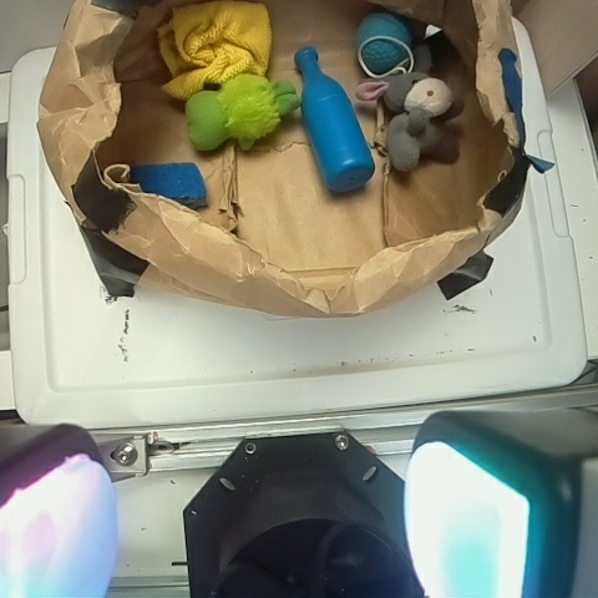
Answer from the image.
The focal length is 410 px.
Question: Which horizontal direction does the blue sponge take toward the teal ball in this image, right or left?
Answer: Right.

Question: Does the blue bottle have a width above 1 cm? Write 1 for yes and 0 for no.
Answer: 1

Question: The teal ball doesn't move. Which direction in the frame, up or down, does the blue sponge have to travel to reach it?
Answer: Up.

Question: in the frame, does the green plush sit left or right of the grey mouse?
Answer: Left.

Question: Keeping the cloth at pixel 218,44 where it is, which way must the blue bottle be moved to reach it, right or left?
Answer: Left.

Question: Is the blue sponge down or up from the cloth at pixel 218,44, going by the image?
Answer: Down.

